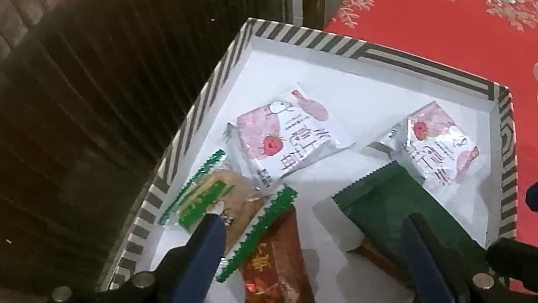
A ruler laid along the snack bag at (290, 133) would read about 0.075 m.
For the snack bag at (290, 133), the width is 0.051 m.
